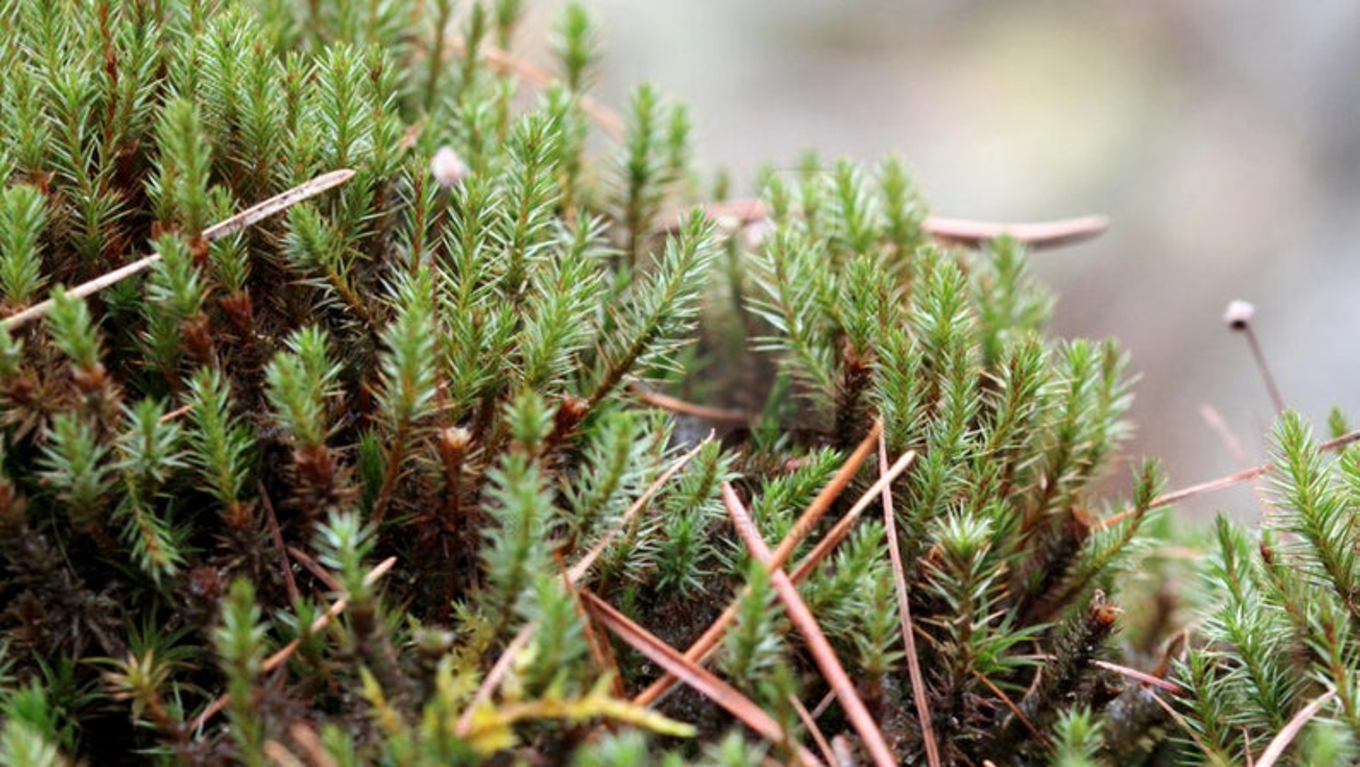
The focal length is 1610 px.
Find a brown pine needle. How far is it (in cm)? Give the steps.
Pixel: (929, 226)
Edge pixels: (665, 216), (1100, 233)
Size in pixels = sqrt((1100 - 665)**2 + (233 - 216)**2) = 435 px
True size ~ 4.2 cm
Distance = focal length * true size / size in pixels = 1610 * 4.2 / 435 = 15.5 cm
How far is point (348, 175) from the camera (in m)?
0.119
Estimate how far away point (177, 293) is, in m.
0.110
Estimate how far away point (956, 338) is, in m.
0.122
